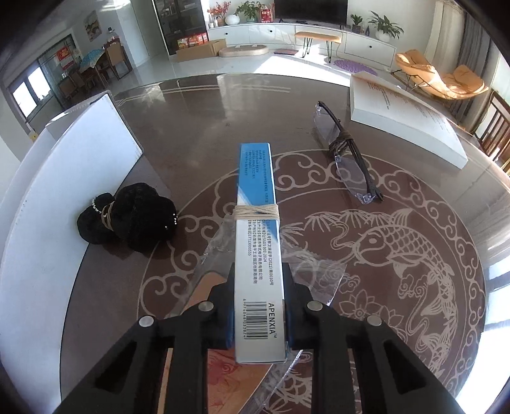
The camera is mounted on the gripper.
Does a 4 centimeters opening suffice to grasp the long blue-and-white box at pixel column 258, row 242 across its width?
A) No
B) Yes
Answer:
B) Yes
Which lies at a shorter distance from the camera: the thick white book at pixel column 405, row 121 or the round brown table at pixel column 398, row 249?
A) the thick white book
B) the round brown table
Answer:
B) the round brown table
How far away from the viewer does the long blue-and-white box at pixel column 258, row 242 sit?
A) 23.5 centimeters
B) 15.6 centimeters
C) 10.4 centimeters
D) 35.3 centimeters
Answer:
C) 10.4 centimeters
